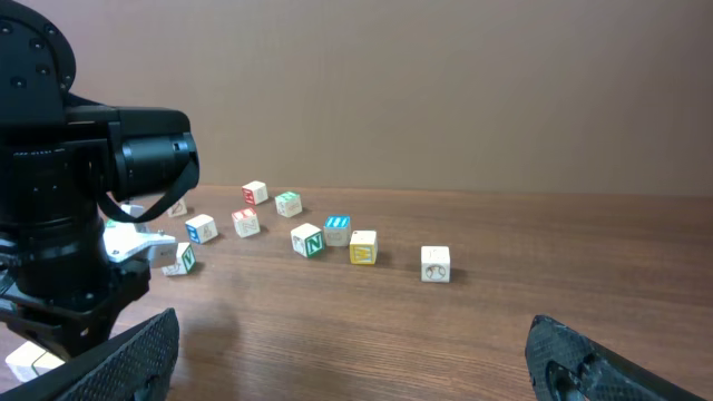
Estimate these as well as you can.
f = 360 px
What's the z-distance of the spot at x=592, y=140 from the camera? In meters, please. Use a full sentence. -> Relative to the camera, the spot at x=592, y=140 sits at a depth of 0.537 m.
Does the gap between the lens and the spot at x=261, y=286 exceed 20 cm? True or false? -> true
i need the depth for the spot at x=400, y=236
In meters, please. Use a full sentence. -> In camera coordinates, the spot at x=400, y=236 has a depth of 0.498 m.
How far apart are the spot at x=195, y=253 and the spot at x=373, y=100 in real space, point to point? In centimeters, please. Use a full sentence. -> From the spot at x=195, y=253 to the spot at x=373, y=100 it is 35.9 cm.
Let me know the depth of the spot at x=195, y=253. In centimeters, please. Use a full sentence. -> The spot at x=195, y=253 has a depth from the camera of 50.2 cm.
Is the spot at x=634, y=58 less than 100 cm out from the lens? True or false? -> true
